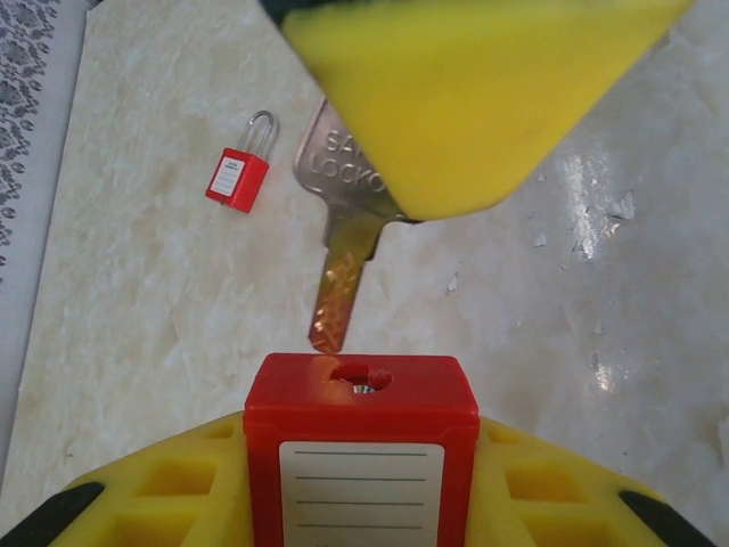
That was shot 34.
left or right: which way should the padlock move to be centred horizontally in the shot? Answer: Right.
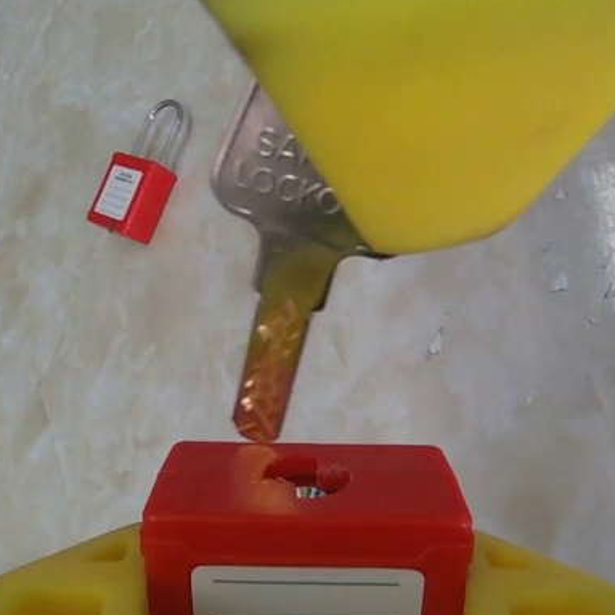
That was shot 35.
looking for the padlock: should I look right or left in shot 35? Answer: Left.
